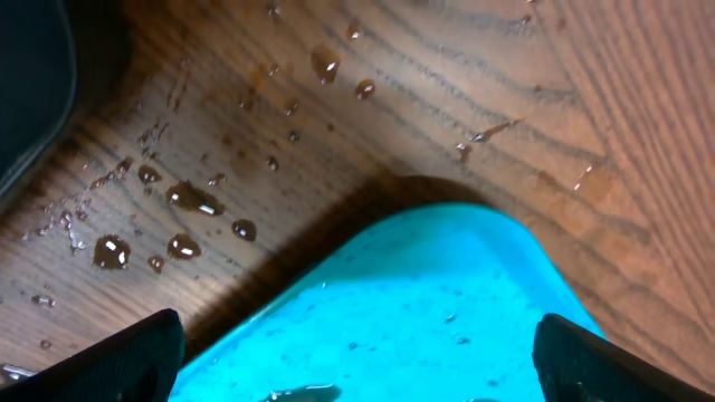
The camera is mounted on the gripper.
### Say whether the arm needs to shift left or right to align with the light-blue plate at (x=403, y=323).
Right.

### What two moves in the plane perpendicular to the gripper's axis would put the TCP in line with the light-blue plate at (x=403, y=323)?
Right by 0.020 m, down by 0.045 m.

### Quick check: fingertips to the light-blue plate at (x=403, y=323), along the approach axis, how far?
0.048 m.

